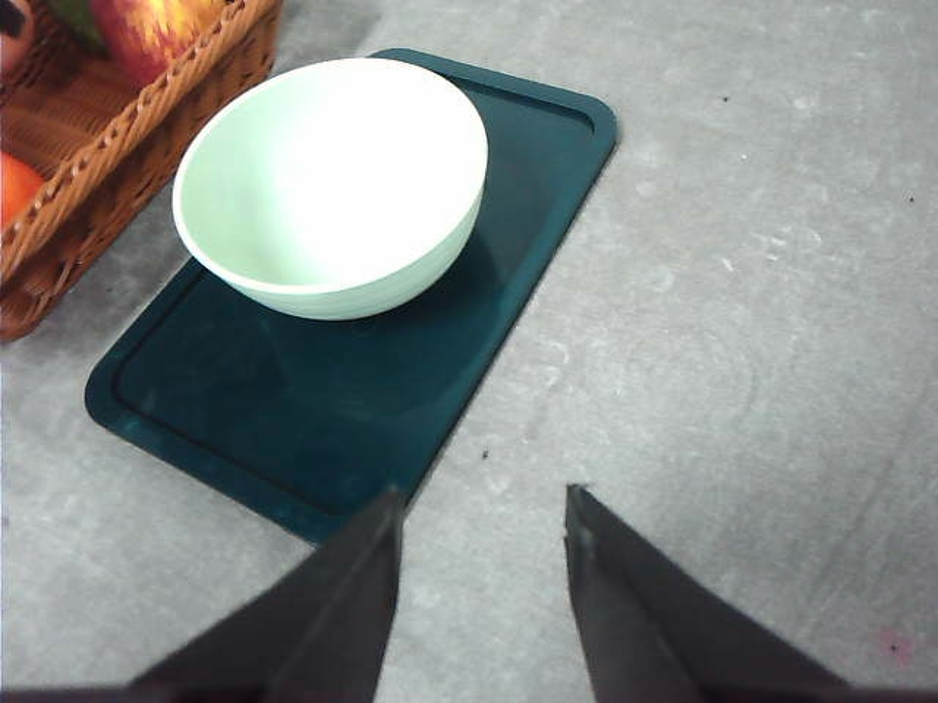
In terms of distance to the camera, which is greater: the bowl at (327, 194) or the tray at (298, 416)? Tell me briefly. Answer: The bowl sits farther back.
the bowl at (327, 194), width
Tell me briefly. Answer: Close to 13 cm.
